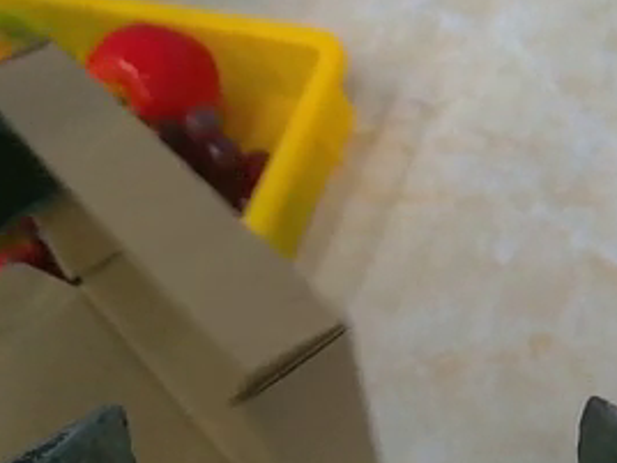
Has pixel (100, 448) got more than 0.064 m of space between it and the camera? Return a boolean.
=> true
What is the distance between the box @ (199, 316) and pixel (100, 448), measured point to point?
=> 0.050 m
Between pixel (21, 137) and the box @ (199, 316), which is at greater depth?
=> pixel (21, 137)
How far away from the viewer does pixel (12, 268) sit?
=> 0.305 m
